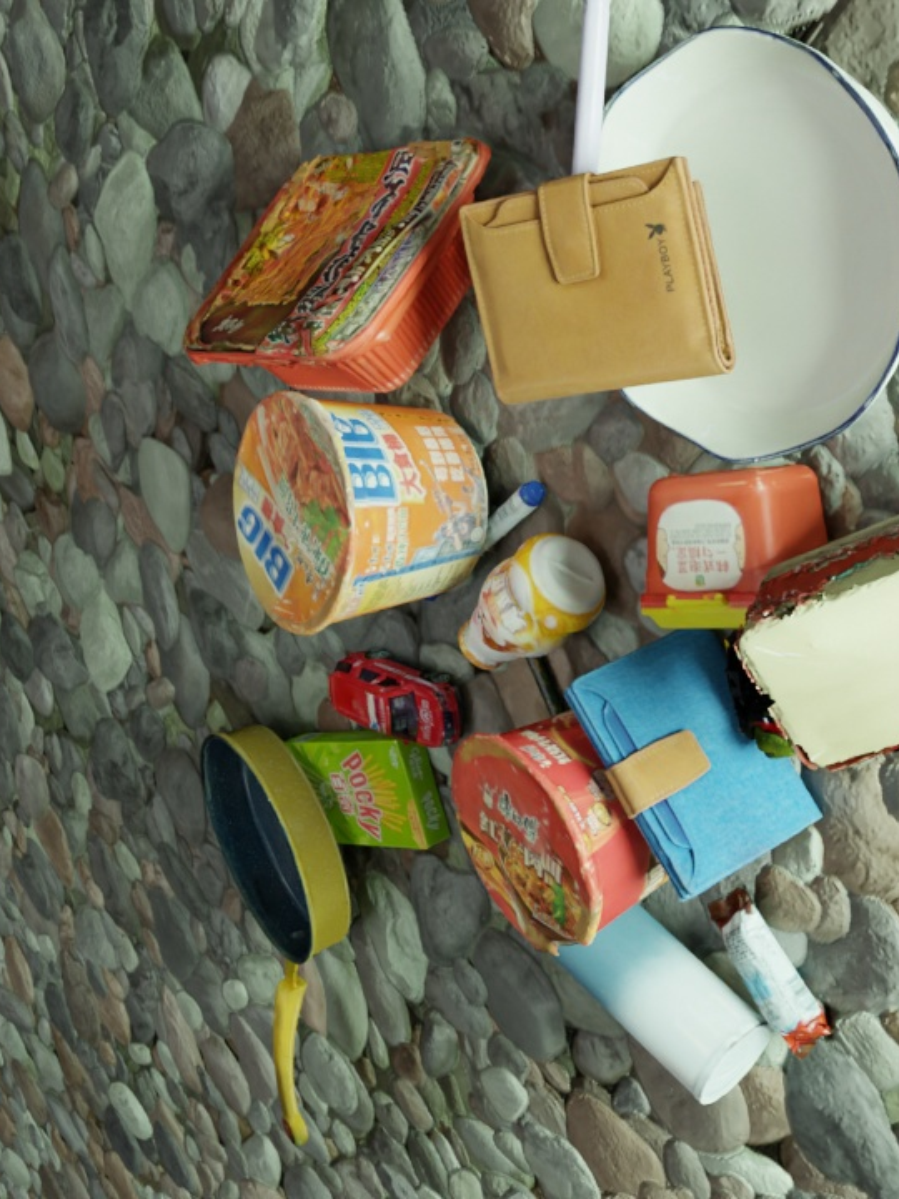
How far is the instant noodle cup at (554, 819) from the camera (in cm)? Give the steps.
Edges: (471, 735), (589, 944)
Actual span across the view ≈ 14.1 cm
Span in the image = sqrt((589 - 471)^2 + (944 - 735)^2) = 240 px
Focal length ≈ 1530 px
Distance from the camera = focal length * actual span / span in the image = 1530 * 14.1 / 240 = 89.9 cm
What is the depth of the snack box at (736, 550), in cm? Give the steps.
Edges: (646, 537), (828, 537)
Actual span across the view ≈ 9.4 cm
Span in the image = 828 - 646 = 182 px
Distance from the camera = focal length * actual span / span in the image = 1530 * 9.4 / 182 = 79.0 cm
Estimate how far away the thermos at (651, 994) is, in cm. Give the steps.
Edges: (599, 932), (745, 1075)
Actual span across the view ≈ 13.0 cm
Span in the image = sqrt((745 - 599)^2 + (1075 - 932)^2) = 204 px
Distance from the camera = focal length * actual span / span in the image = 1530 * 13.0 / 204 = 97.5 cm
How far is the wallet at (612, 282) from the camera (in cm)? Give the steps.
Edges: (478, 308), (716, 261)
Actual span across the view ≈ 12.0 cm
Span in the image = sqrt((716 - 478)^2 + (308 - 261)^2) = 243 px
Distance from the camera = focal length * actual span / span in the image = 1530 * 12.0 / 243 = 75.6 cm
